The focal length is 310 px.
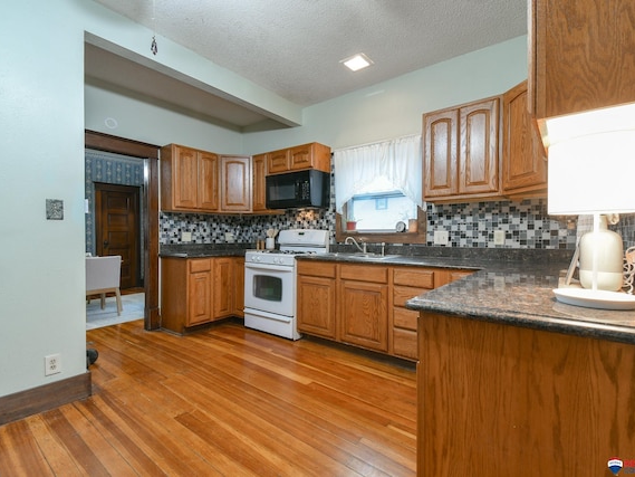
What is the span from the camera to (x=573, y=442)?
72cm

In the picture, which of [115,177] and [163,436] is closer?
[163,436]

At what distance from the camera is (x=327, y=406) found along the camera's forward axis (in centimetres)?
192

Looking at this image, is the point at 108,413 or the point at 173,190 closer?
the point at 108,413

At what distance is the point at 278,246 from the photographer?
4.13 meters

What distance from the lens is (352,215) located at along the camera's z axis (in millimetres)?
3482

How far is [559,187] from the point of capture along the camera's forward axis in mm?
900

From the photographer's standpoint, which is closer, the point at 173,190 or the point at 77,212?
the point at 77,212

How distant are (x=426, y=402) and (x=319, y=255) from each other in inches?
90.6

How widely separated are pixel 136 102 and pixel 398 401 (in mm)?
3866

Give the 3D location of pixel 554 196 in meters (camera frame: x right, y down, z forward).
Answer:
(0.71, -0.13, 0.91)

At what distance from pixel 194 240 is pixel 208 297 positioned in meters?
0.89

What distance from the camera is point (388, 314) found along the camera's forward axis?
2530 mm

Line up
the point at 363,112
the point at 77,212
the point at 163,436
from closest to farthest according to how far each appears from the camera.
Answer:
the point at 163,436 → the point at 77,212 → the point at 363,112

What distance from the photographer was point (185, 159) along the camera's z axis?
3.53 m

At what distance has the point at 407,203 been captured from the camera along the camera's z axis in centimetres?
312

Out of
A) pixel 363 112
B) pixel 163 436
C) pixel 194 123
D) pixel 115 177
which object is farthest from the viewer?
pixel 115 177

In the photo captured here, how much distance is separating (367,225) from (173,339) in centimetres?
238

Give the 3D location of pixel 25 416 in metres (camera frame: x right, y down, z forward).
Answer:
(-1.70, 1.03, 1.79)

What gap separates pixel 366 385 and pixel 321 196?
2.04 meters

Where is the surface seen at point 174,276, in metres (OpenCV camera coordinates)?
(-1.59, 0.42, 3.40)

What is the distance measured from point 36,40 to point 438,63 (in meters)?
3.04

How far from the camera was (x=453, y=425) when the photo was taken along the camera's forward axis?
875mm
